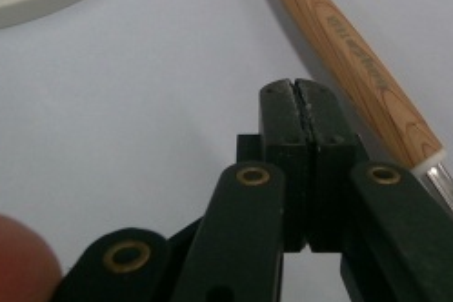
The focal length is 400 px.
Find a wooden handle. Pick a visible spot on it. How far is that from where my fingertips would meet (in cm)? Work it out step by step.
Where the fingertips would meet: pixel (301, 124), depth: about 11.2 cm
Wooden handle: pixel (388, 110), depth: about 15.6 cm
Ahead = object depth - fingertip depth = 15.6 - 11.2 = 4.4 cm
Right of the fingertips: about 3.8 cm
Down from the fingertips: about -0.3 cm
Distance = sqrt(ahead^2 + right^2 + down^2) = sqrt(4.4^2 + 3.8^2 + (-0.3)^2) = 5.8 cm
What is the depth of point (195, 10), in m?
0.180
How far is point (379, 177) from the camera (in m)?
0.074
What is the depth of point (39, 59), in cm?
16.0
